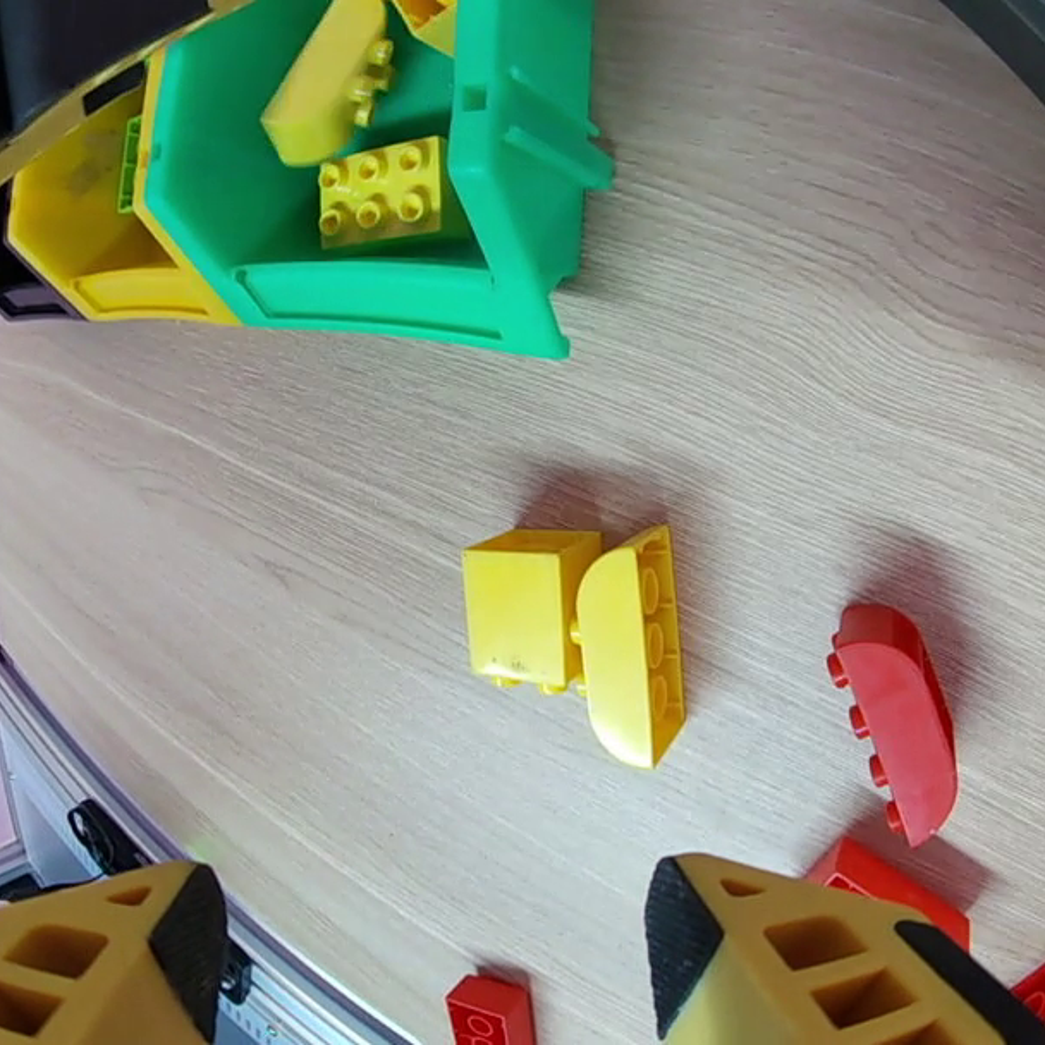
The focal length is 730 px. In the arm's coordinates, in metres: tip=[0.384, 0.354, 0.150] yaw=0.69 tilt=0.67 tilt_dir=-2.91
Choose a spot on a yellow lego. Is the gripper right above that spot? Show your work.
Yellow lego: at (323, 103)
Spot straight below the gripper: (709, 630)
Error right in the picture ≈ -0.099 m
Error up in the picture ≈ 0.157 m
Picture right, in the arm's axes = (cos(yaw), sin(yaw)) = (cos(0.69), sin(0.69)) = (0.771, 0.637)
Picture up, in the arm's axes = (-sin(yaw), cos(yaw)) = (-0.637, 0.771)
Move = error right × picture right + error up × picture up = -0.099 × (0.771, 0.637) + 0.157 × (-0.637, 0.771) = (-0.176, 0.058) m
New position = tip + move = (0.384, 0.354) + (-0.176, 0.058) = (0.208, 0.412) m
Length of the move = √((-0.176)² + 0.058²) = 0.185 m
Lined up (within 0.02 m)? 0.185 ≥ 0.02, so no
